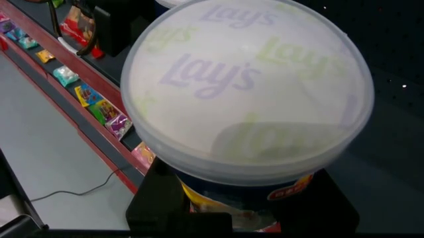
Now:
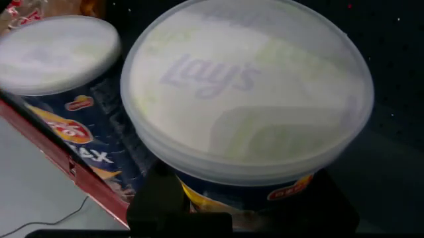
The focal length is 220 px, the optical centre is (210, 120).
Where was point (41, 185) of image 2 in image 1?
[72, 159]
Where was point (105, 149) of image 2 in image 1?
hidden
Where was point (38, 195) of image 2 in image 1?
[68, 167]
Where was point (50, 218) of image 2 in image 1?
[77, 189]
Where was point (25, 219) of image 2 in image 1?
[56, 187]
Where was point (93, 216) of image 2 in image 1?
[116, 192]
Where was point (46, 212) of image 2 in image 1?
[75, 183]
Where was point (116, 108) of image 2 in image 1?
hidden
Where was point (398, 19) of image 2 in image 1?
out of view
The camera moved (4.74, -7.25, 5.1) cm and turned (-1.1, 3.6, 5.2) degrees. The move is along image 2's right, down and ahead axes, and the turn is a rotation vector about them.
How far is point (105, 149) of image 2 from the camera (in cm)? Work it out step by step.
Match in image 1: hidden, so can't triangulate
Estimated depth ≈ 14.9 cm
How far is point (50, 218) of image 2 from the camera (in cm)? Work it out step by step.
Match in image 1: (77, 189)
Lens distortion: small
Without the rotation = (77, 189) rotated by (1.1, -3.6, -5.2) degrees = (65, 200)
Disparity in y = 200 − 218 = -18 px
Pixels from centre = 200 − 120 = 80 px
Depth = (focal length × move down − pixels from centre × move ahead) / disparity = (220 × (-7.25) − 80 × 5.1) / (-18) = (-1595 − 408) / (-18) = -2003 / (-18) = 111.3 cm
